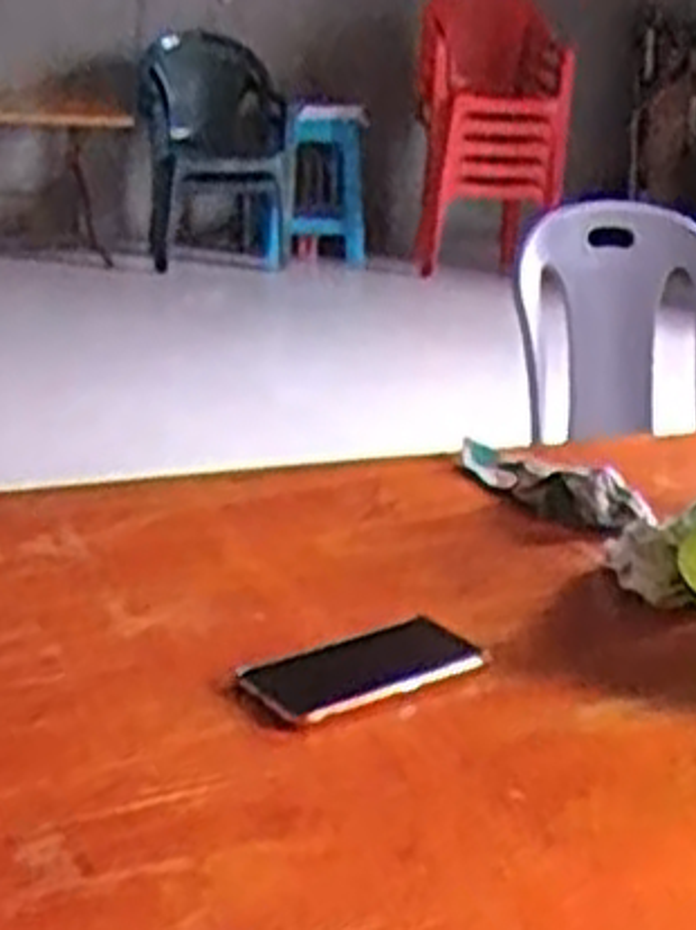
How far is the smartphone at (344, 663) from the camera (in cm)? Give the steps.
Edges: (256, 702), (467, 640)
Physical size across the view ≈ 15.0 cm
Apparent size = √((467 − 256)² + (702 − 640)²) = 220 px
Focal length ≈ 1440 px
Distance from the camera = focal length × physical size / apparent size = 1440 × 15.0 / 220 = 98.2 cm
